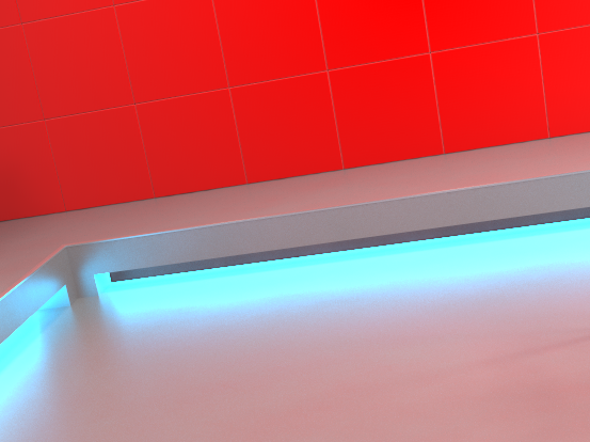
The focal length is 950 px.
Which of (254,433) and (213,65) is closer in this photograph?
(254,433)

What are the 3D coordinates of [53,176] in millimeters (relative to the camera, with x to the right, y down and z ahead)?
(-1279, -235, 4957)

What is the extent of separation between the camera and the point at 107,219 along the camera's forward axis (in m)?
4.60

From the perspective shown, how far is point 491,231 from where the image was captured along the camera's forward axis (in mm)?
4156

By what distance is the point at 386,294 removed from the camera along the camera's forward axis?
3.58 metres

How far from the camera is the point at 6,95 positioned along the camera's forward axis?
4.87 meters

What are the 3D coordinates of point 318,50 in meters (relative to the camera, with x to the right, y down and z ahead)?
(0.11, -0.83, 4.64)

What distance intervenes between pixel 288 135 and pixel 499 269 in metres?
1.52

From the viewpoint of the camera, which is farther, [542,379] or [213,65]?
[213,65]

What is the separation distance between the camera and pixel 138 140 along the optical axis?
15.9 ft

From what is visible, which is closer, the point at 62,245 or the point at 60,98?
the point at 62,245

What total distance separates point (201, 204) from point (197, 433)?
2012 millimetres

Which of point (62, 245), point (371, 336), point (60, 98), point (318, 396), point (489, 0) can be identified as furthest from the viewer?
point (60, 98)

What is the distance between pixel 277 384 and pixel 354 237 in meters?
1.24

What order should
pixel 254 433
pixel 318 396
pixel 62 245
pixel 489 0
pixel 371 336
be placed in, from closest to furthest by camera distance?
pixel 254 433, pixel 318 396, pixel 371 336, pixel 62 245, pixel 489 0

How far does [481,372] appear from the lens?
2763 mm

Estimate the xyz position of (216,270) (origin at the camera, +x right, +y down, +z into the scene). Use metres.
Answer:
(-0.36, 0.23, 4.30)

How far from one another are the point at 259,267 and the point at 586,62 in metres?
1.82

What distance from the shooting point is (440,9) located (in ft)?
14.9

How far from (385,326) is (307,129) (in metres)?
1.72

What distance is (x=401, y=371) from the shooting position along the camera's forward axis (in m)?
2.86

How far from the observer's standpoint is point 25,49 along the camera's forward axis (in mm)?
4801

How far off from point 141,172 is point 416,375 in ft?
8.16
